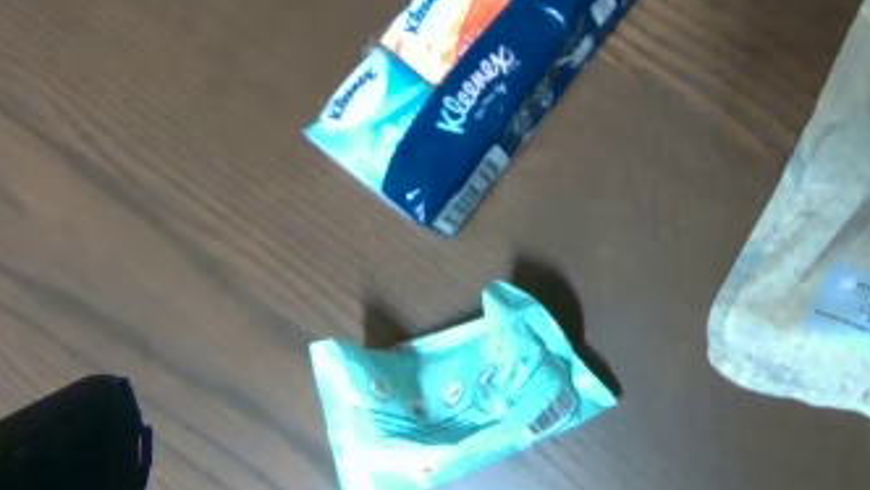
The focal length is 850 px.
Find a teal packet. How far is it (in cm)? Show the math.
Pixel: (441, 402)
Edge pixels: (329, 430), (572, 349)
Apparent size = sqrt((572 - 329)^2 + (430 - 349)^2) = 256 px
Actual size ≈ 11.1 cm
Depth = focal length * actual size / apparent size = 850 * 11.1 / 256 = 36.9 cm
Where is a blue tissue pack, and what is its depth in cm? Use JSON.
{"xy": [417, 134], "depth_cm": 37.0}
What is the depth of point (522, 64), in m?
0.376
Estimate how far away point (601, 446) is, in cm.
39.1
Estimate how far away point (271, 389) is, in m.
0.414
